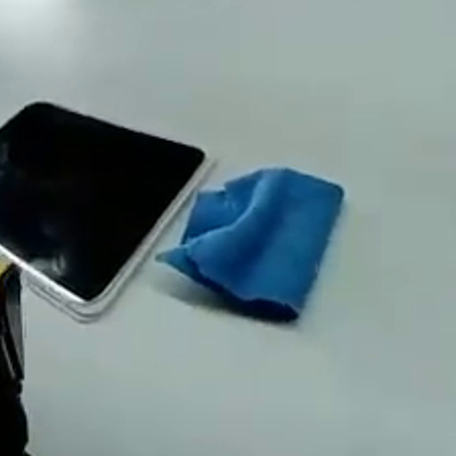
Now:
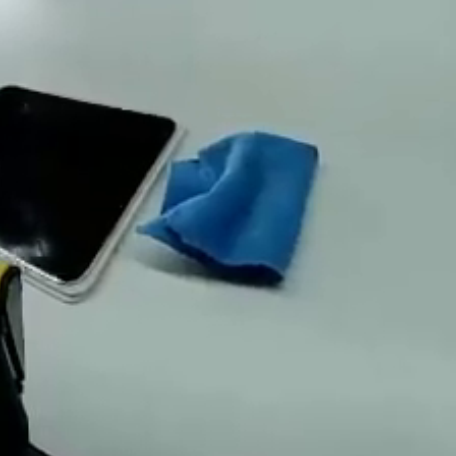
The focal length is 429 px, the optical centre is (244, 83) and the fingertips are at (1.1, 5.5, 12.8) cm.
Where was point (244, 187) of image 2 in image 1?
[266, 222]
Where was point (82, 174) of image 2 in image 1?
[107, 195]
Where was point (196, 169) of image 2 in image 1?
[220, 202]
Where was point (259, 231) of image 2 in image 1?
[277, 267]
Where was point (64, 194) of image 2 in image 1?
[86, 213]
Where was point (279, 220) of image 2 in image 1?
[298, 258]
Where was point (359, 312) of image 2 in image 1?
[370, 356]
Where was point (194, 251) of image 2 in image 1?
[211, 283]
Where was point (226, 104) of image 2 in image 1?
[256, 138]
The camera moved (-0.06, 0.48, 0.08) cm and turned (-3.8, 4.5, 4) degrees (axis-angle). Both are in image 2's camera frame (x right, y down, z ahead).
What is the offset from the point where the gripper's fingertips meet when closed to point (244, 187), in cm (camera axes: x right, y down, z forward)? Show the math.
Same point in image 1: (266, 222)
Lens distortion: small
With the camera's turn undone = (266, 222) rotated by (3.8, -4.5, -4) degrees = (241, 190)
Shift in x = 241 - 244 = -3 px, too small to triangulate
Depth ~ 25.2 cm
Right of the camera = (x - centre x) * depth / focal length = (244 - 244) * 25.2 / 429 = 0.0 cm
Down from the camera = (y - centre y) * depth / focal length = (187 - 83) * 25.2 / 429 = 6.1 cm
From the fingertips = (right, down, depth) - fingertips = (0.0, 6.1, 25.2) - (1.1, 5.5, 12.8) = (-1.1, 0.6, 12.4) cm
Would the fingertips close on that exact spot? no
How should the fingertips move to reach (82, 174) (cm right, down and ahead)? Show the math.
Same point in image 1: (107, 195)
Lens distortion: too large to triangulate
Depth ~ 30.2 cm
Right of the camera ~ -12.2 cm
Down from the camera ~ 6.8 cm
From the fingertips = (right, down, depth) - fingertips = (-12.2, 6.8, 30.2) - (1.1, 5.5, 12.8) = (-13.3, 1.3, 17.4) cm
Would the fingertips close on that exact spot? no
